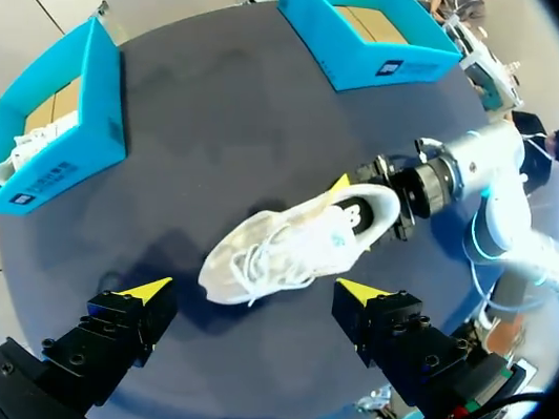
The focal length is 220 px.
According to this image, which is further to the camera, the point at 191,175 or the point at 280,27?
the point at 280,27

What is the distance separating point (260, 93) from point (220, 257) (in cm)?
28.5

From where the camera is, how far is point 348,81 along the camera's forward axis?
1.160ft

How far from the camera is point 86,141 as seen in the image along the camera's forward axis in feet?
0.69

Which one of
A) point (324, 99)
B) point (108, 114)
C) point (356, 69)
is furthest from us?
point (324, 99)

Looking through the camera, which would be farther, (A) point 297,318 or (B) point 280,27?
(B) point 280,27

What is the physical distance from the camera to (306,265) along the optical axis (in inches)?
9.61

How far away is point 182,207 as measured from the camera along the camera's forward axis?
32.5 centimetres

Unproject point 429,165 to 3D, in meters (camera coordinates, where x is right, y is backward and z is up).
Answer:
(0.195, -0.235, 0.053)

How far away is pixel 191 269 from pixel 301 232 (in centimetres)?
19.0

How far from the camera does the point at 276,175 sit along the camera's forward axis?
1.151ft

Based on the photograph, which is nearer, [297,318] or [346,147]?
[297,318]

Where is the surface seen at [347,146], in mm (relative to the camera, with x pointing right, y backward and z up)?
(123, -374, 110)

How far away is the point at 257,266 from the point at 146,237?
0.20 meters

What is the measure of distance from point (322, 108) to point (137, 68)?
0.40 m

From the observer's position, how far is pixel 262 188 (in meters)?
0.35

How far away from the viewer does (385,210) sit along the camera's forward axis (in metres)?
0.28

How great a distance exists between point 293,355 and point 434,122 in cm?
59.0

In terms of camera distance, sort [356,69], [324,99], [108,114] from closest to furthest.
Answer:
[108,114], [356,69], [324,99]

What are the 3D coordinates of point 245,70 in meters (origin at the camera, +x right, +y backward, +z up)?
(-0.059, -0.359, 0.262)

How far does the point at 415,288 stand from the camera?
374mm

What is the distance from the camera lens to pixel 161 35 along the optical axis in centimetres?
34.0

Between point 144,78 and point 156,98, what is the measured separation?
0.07 meters
